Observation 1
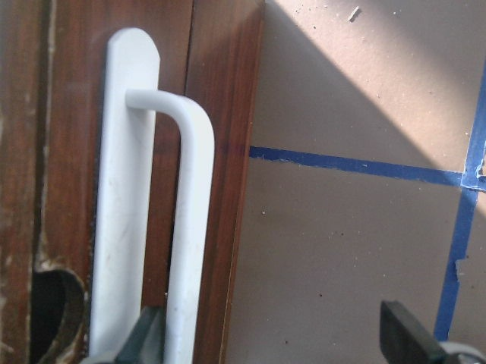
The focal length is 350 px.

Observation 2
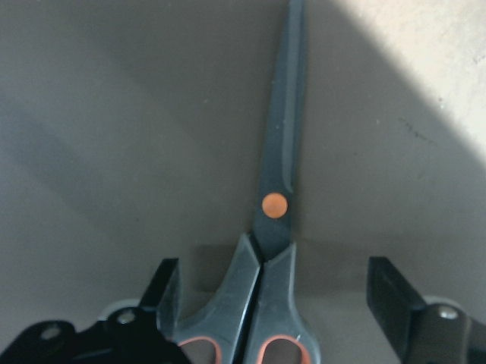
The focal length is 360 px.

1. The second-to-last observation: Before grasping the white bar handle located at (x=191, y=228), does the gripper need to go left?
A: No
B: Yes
B
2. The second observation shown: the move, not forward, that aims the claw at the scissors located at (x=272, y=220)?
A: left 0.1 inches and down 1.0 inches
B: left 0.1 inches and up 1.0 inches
B
